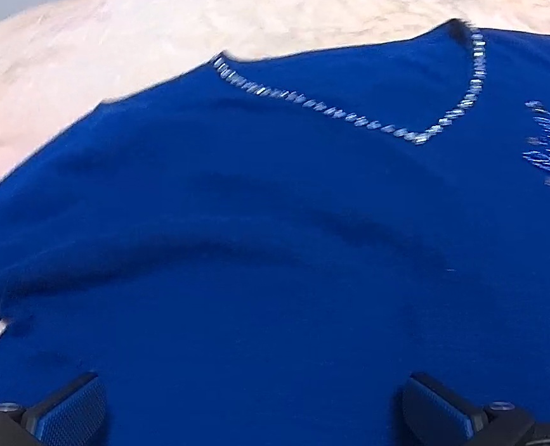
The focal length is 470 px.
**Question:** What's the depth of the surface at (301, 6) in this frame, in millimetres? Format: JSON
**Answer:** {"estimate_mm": 395}

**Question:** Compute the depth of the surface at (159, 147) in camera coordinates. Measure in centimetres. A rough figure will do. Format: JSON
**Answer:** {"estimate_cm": 26}

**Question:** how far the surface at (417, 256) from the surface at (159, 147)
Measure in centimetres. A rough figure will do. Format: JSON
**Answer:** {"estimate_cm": 15}

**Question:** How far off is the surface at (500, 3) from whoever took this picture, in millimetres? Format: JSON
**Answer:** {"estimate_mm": 358}

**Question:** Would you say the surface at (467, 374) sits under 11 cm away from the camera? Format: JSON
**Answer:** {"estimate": false}

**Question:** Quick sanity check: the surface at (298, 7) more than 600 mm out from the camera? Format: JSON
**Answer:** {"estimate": false}

